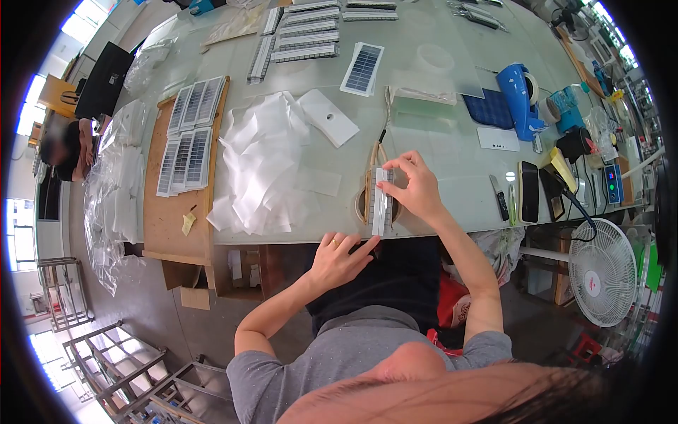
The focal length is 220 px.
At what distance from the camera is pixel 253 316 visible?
0.37 m

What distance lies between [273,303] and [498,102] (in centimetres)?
76.6

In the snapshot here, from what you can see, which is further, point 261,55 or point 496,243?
point 496,243

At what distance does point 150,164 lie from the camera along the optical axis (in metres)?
0.46

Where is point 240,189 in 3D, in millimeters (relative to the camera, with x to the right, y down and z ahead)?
(-204, -51, 410)

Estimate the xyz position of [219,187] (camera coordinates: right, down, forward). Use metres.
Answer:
(-0.283, -0.064, 0.454)

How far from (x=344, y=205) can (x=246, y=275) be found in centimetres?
87.9

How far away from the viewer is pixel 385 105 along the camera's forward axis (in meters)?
0.44

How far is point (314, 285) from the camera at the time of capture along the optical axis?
390 millimetres

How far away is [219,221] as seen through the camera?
419mm

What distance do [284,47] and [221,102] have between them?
216 mm

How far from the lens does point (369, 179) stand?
406 millimetres

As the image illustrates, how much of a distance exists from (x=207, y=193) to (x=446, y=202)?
0.54 meters

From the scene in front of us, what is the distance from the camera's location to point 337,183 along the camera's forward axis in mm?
439

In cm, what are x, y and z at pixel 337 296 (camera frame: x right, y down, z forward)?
(-0.6, 19.5, 49.4)

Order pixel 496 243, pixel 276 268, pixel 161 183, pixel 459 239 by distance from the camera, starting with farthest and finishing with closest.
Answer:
pixel 276 268, pixel 496 243, pixel 161 183, pixel 459 239

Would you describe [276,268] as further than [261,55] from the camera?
Yes

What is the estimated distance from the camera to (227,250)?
100.5 cm

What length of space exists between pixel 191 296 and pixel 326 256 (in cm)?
111.6

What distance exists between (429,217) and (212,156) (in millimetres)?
486

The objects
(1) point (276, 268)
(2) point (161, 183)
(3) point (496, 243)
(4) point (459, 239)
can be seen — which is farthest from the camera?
(1) point (276, 268)

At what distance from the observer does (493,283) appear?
33.7 cm
